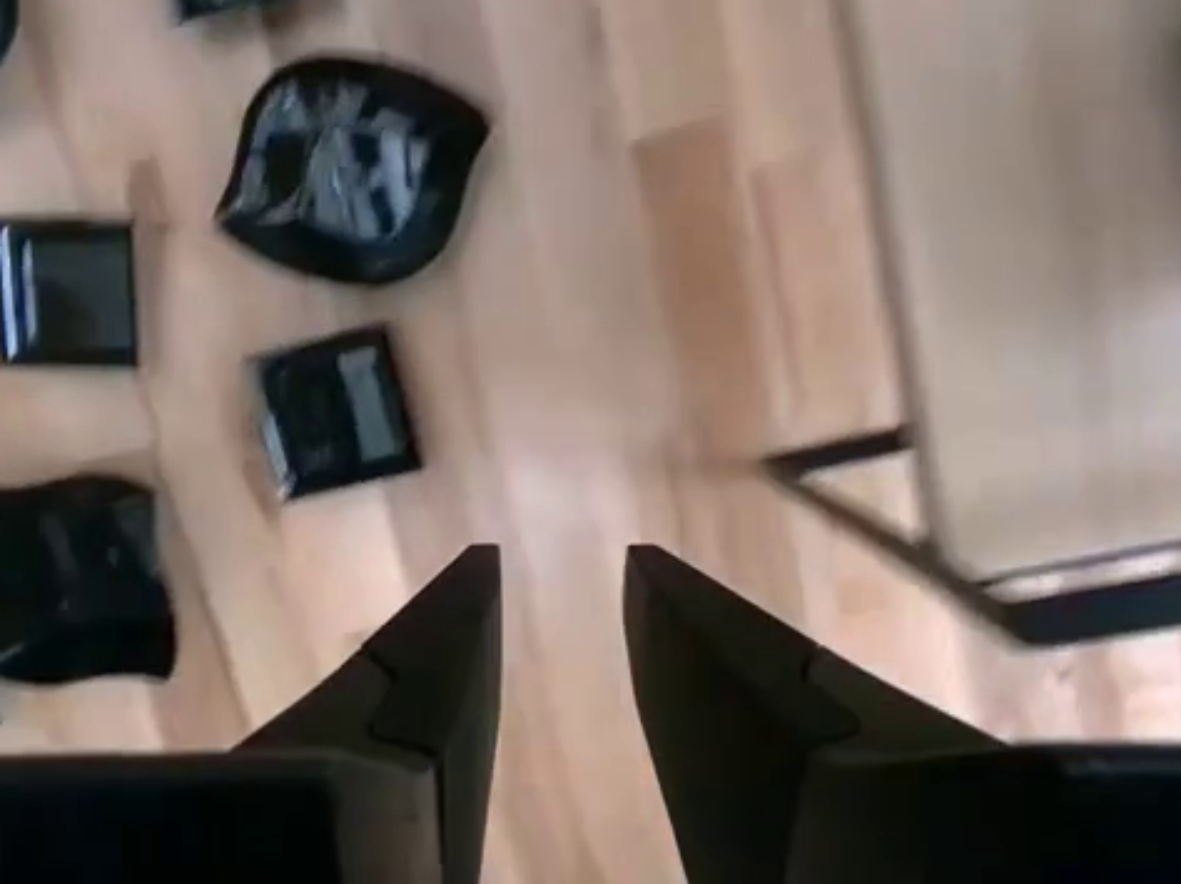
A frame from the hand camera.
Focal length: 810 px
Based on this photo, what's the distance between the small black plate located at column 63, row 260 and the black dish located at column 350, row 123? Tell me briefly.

Looks like 13.7 cm.

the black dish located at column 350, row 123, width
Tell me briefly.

8.7 cm, roughly.

